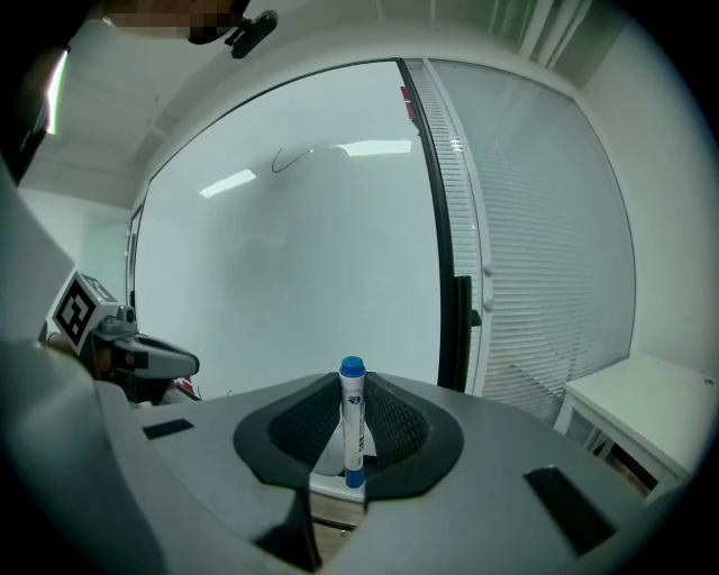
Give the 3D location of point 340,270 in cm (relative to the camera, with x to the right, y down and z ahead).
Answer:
(-2.6, -2.5, 24.0)

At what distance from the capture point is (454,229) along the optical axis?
483mm

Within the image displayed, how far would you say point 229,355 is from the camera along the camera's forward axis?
11.15 inches

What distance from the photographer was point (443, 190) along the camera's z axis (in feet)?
0.690

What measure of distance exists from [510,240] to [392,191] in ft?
1.643

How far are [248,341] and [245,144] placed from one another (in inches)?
17.43

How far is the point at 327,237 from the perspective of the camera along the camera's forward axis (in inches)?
9.62

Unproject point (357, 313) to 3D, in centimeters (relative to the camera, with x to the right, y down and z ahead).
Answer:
(-0.2, 3.7, 23.5)

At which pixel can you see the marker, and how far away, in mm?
(351, 418), 103 mm

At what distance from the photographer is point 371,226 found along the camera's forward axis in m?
0.232

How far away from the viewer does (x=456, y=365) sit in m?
0.199

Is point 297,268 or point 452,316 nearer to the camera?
point 452,316

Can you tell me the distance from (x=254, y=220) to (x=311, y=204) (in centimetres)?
11.8

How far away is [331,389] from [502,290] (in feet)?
1.974

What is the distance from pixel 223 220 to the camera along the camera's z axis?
28.7 cm

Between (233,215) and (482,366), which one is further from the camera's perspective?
(482,366)

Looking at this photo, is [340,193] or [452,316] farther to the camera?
[340,193]

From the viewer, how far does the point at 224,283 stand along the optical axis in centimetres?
28.4
